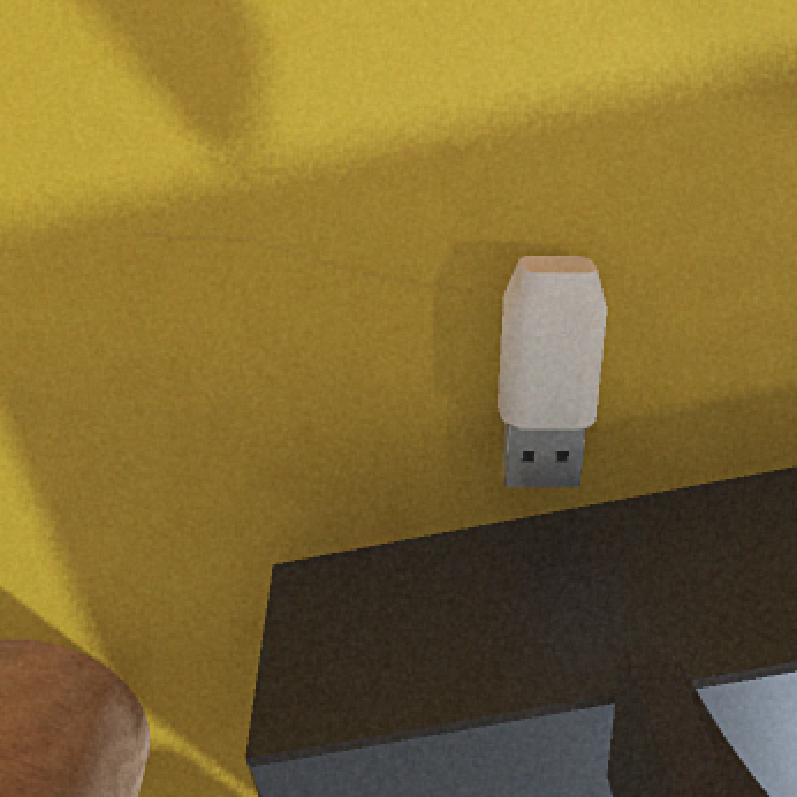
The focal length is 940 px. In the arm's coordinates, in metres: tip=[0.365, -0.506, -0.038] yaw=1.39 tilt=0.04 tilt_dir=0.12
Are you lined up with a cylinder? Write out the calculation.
Cylinder: pixel (47, 747)
Where the gripper would land: (310, 496)
Error right in the image ≈ -0.041 m
Error up in the image ≈ -0.033 m
Image right, in the arm's axes = (cos(yaw), sin(yaw)) = (cos(1.39), sin(1.39)) = (0.180, 0.984)
Image up, in the arm's axes = (-sin(yaw), cos(yaw)) = (-0.984, 0.180)
Move = error right × image right + error up × image up = -0.041 × (0.180, 0.984) + (-0.033) × (-0.984, 0.180) = (0.025, -0.046) m
Target = tip + move = (0.365, -0.506) + (0.025, -0.046) = (0.390, -0.552) m
Length of the move = √(0.025² + (-0.046)²) = 0.052 m
Lined up (within 0.02 m)? 0.052 ≥ 0.02, so no
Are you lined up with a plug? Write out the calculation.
Plug: pixel (549, 369)
Where the gripper would land: (310, 496)
Error right in the image ≈ 0.037 m
Error up in the image ≈ 0.028 m
Image right, in the arm's axes = (cos(yaw), sin(yaw)) = (cos(1.39), sin(1.39)) = (0.180, 0.984)
Image up, in the arm's axes = (-sin(yaw), cos(yaw)) = (-0.984, 0.180)
Move = error right × image right + error up × image up = 0.037 × (0.180, 0.984) + 0.028 × (-0.984, 0.180) = (-0.021, 0.041) m
Target = tip + move = (0.365, -0.506) + (-0.021, 0.041) = (0.344, -0.465) m
Length of the move = √((-0.021)² + 0.041²) = 0.046 m
Lined up (within 0.02 m)? 0.046 ≥ 0.02, so no
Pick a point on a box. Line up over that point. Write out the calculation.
Box: pixel (791, 618)
Where the gripper would land: (310, 496)
Error right in the image ≈ 0.067 m
Error up in the image ≈ 0.002 m
Image right, in the arm's axes = (cos(yaw), sin(yaw)) = (cos(1.39), sin(1.39)) = (0.180, 0.984)
Image up, in the arm's axes = (-sin(yaw), cos(yaw)) = (-0.984, 0.180)
Move = error right × image right + error up × image up = 0.067 × (0.180, 0.984) + 0.002 × (-0.984, 0.180) = (0.010, 0.066) m
Target = tip + move = (0.365, -0.506) + (0.010, 0.066) = (0.375, -0.440) m
Length of the move = √(0.010² + 0.066²) = 0.067 m
Already lined up (within 0.02 m)? 0.067 ≥ 0.02, so no
